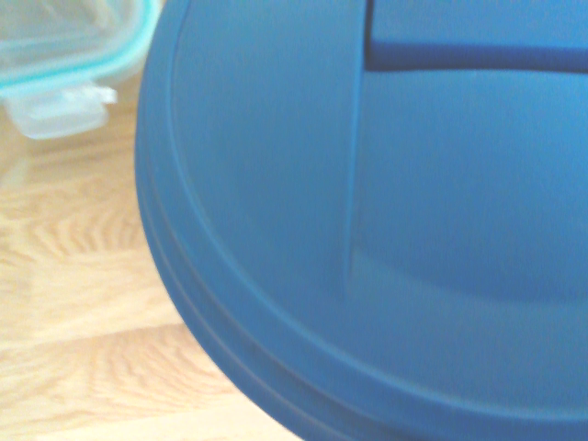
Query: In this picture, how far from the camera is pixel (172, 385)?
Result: The depth is 29.9 centimeters.
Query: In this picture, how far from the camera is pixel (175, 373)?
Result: The depth is 30.0 centimeters.
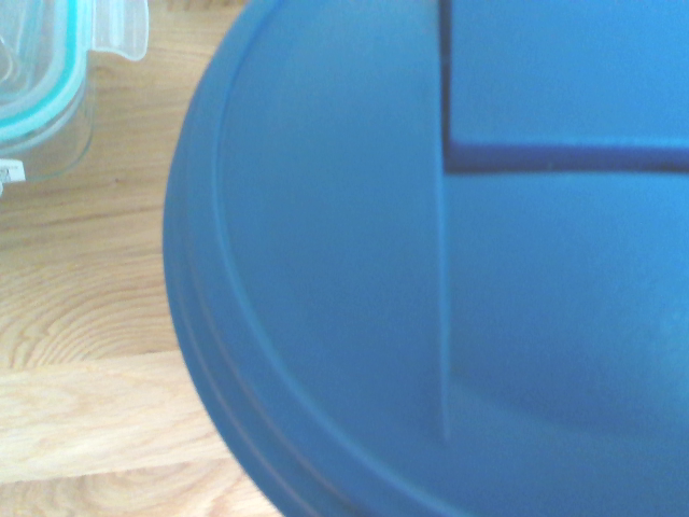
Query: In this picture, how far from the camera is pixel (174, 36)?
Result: The depth is 35.0 centimeters.
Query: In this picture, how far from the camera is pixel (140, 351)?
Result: The depth is 28.2 centimeters.
